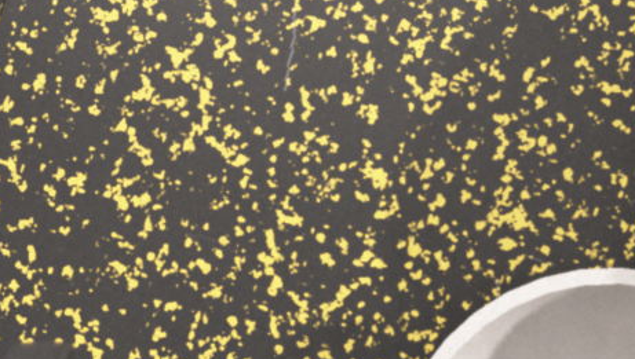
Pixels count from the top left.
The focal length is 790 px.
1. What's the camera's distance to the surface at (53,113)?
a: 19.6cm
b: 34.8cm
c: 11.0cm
a
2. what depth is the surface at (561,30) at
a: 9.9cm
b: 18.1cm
b
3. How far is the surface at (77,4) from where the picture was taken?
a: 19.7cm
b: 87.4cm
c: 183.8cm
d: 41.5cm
a
